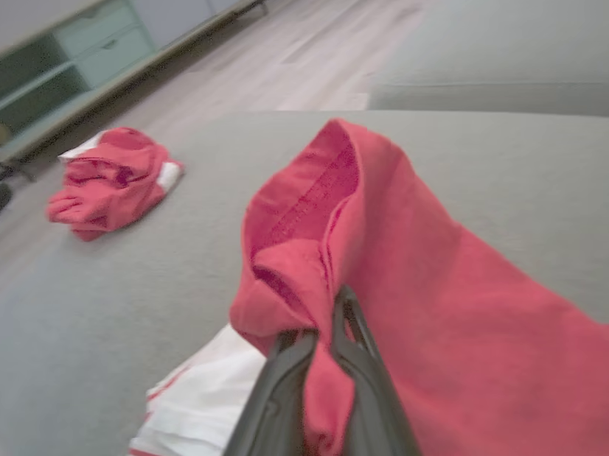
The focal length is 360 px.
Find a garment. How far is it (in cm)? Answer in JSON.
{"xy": [547, 395], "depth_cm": 14.9}
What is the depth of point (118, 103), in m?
2.19
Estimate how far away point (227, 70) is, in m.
1.98
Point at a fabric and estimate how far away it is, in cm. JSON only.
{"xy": [122, 174], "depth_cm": 39.7}
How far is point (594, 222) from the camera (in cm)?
22.3
